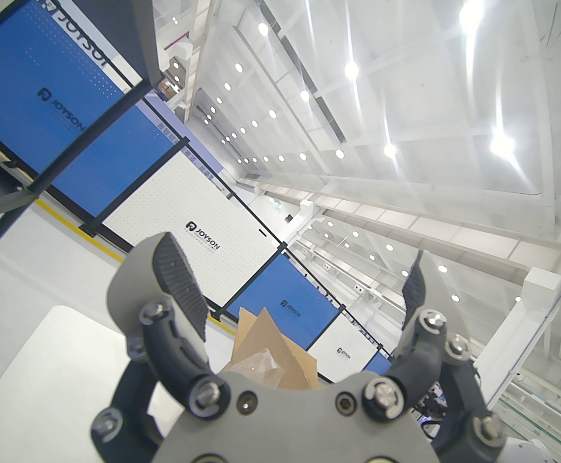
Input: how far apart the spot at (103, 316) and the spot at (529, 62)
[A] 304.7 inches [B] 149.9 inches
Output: [A]
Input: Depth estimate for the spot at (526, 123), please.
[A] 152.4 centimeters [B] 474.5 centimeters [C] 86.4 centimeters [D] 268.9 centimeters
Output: [B]
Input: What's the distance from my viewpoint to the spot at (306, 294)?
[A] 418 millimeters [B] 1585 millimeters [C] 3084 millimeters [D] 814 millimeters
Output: [C]
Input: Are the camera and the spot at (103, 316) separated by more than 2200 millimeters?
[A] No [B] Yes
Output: [A]
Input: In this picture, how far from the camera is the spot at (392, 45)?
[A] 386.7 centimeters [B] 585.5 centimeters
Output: [B]
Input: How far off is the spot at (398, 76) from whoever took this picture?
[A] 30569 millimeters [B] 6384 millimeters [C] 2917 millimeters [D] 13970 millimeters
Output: [B]
